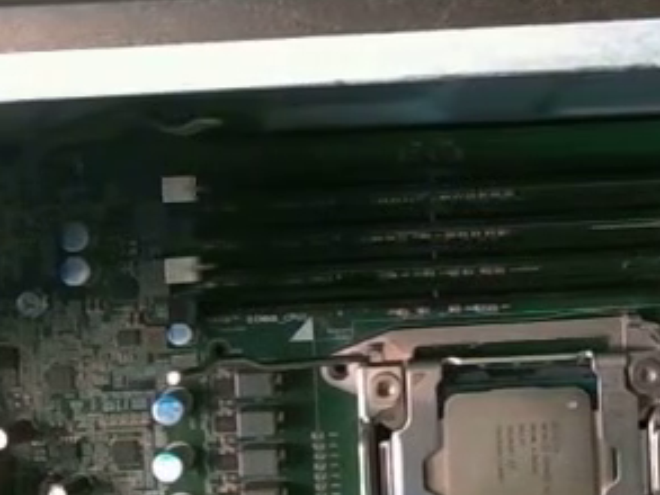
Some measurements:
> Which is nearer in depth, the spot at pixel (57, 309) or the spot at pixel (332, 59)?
spot at pixel (332, 59)
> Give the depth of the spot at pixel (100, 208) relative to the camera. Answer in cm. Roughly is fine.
25
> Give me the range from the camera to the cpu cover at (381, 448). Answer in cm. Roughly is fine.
24
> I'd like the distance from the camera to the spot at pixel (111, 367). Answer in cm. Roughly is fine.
25
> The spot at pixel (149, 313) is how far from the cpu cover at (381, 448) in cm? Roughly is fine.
7
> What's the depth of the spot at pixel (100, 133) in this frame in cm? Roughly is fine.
24
